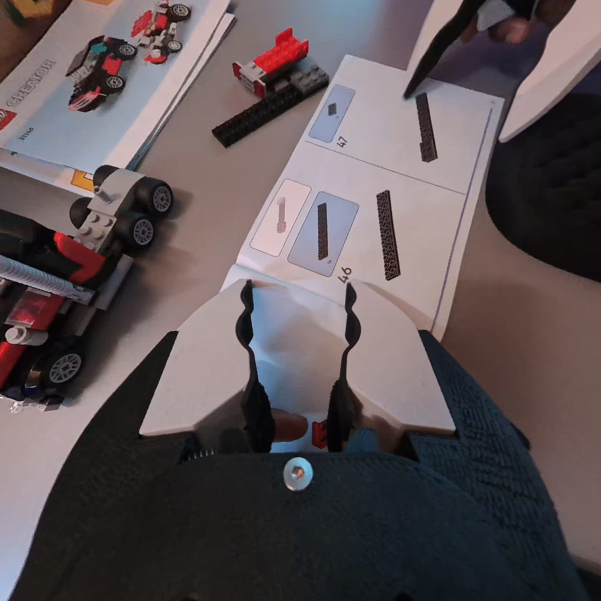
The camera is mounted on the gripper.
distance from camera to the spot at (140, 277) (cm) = 15.1
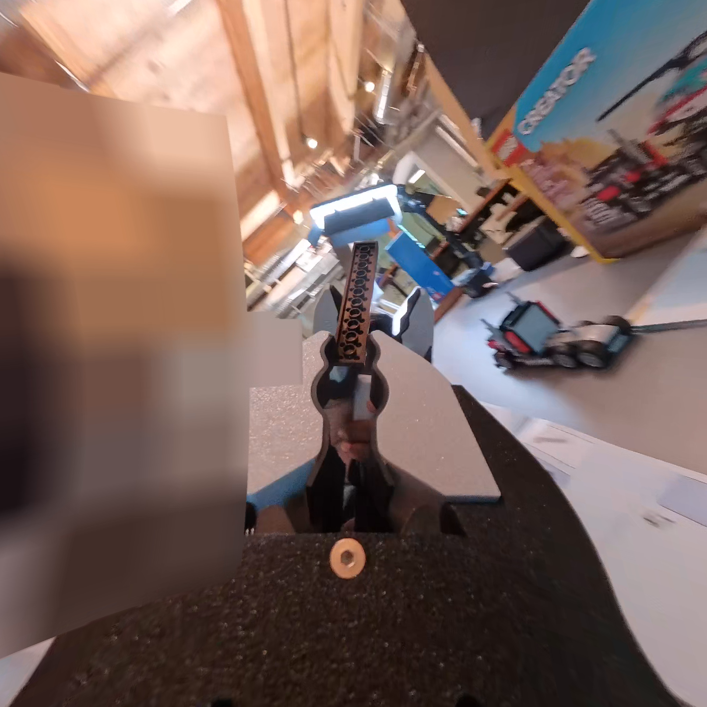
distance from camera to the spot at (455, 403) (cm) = 8.8
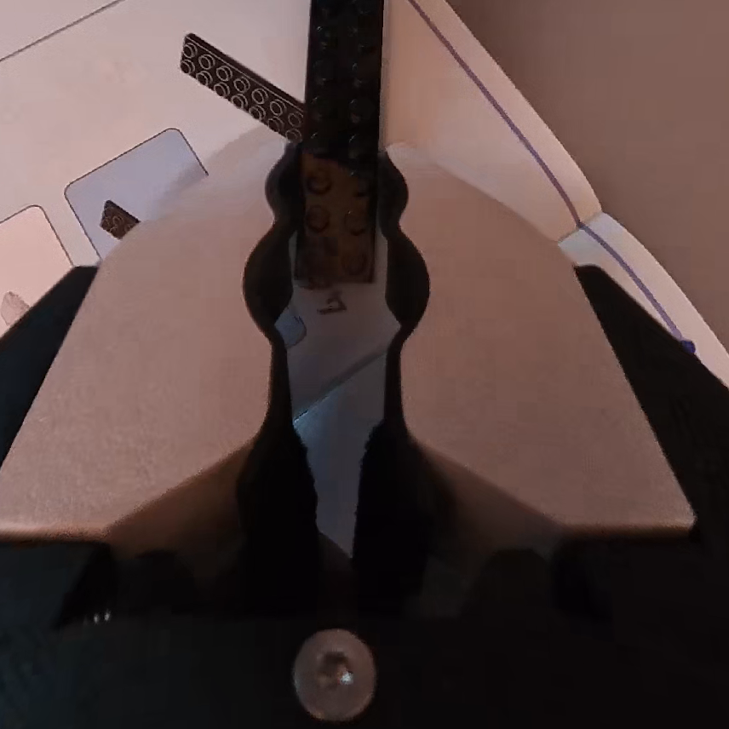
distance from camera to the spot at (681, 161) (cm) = 15.4
